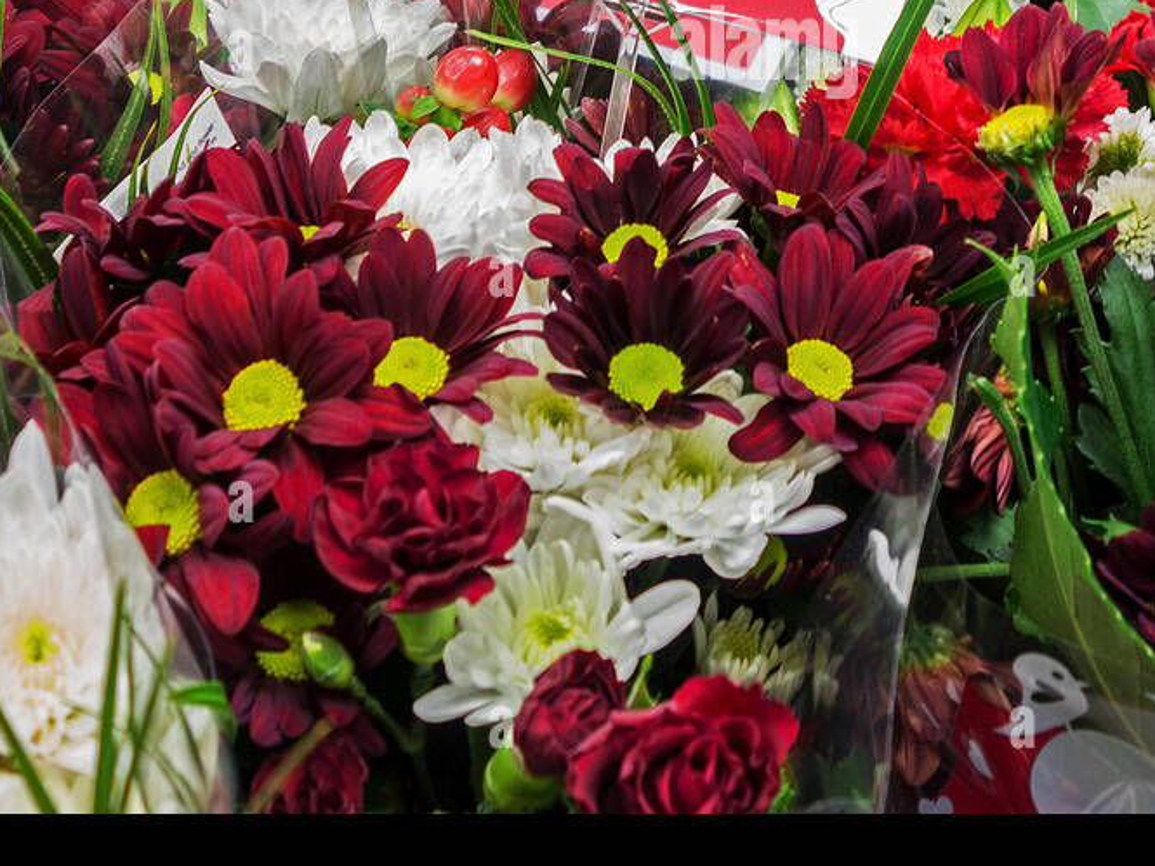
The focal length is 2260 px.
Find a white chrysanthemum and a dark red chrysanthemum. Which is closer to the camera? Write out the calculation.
White chrysanthemum: pixel (47, 646), depth ~ 41.5 cm
Dark red chrysanthemum: pixel (838, 353), depth ~ 47.4 cm
Depths: 41.5 < 47.4
Answer: white chrysanthemum
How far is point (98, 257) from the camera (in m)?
0.486
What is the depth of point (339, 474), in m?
0.442
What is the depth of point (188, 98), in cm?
58.5
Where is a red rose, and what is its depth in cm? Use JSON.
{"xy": [688, 754], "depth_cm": 41.7}
